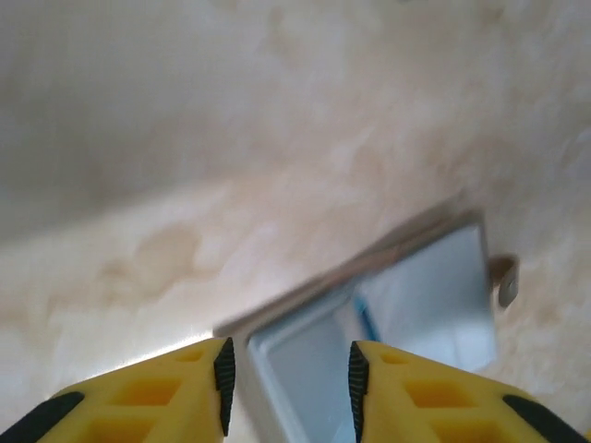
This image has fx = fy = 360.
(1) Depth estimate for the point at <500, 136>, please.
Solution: 21.6 cm
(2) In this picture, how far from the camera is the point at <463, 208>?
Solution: 21.2 cm
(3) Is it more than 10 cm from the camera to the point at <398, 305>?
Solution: yes
